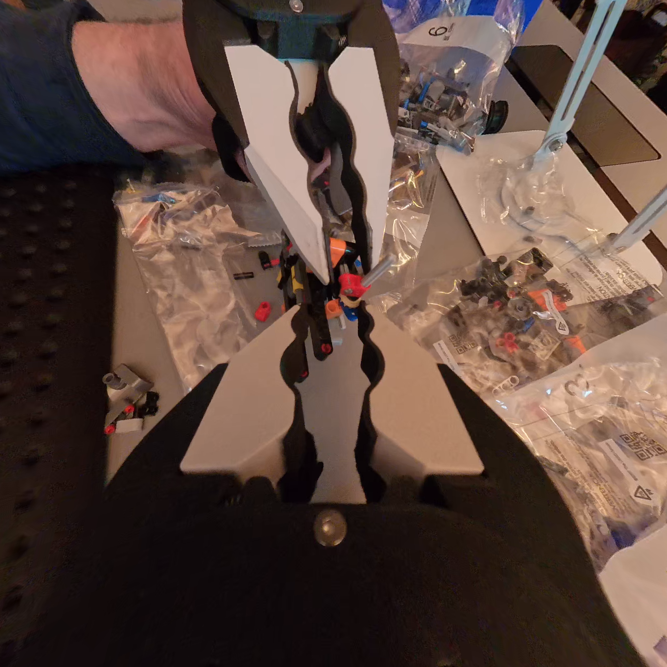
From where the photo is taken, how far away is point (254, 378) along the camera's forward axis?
8.7cm

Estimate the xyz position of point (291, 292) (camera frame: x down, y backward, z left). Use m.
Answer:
(-0.024, -0.164, 0.024)

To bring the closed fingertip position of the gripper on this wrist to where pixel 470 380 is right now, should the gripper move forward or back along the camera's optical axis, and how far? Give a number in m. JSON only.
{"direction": "forward", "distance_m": 0.060}

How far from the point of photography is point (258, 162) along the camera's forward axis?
11.8 centimetres

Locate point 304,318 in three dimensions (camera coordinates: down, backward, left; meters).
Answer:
(-0.006, -0.123, 0.013)

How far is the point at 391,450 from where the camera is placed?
0.068 m

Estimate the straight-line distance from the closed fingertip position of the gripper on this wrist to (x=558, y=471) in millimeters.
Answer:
183

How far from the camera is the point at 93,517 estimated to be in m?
0.054

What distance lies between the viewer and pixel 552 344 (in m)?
0.225

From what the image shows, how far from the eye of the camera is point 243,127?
115 mm

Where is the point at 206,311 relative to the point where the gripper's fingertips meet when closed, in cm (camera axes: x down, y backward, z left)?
(-0.2, -5.5, 9.5)

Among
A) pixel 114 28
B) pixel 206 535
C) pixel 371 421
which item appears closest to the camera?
pixel 206 535

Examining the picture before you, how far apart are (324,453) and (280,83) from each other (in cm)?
20.4

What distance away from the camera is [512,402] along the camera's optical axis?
0.671 ft

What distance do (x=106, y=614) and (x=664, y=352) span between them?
326mm

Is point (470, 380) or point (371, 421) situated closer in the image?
point (371, 421)

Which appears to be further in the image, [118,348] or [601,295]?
[601,295]

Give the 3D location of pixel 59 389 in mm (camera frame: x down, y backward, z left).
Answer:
(36, -177, 173)

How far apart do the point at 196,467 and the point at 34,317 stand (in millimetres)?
223

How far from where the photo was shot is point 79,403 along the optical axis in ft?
0.584

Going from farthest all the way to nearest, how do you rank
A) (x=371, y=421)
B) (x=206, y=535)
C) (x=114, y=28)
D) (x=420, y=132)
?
(x=420, y=132) → (x=114, y=28) → (x=371, y=421) → (x=206, y=535)

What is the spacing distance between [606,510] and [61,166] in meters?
0.489

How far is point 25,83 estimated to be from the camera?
19.3 cm

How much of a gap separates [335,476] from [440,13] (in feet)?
1.768

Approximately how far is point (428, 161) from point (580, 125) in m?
0.232

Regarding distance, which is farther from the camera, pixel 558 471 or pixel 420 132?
pixel 420 132

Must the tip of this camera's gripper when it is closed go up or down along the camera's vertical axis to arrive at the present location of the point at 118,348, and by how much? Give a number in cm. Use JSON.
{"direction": "down", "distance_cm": 2.6}
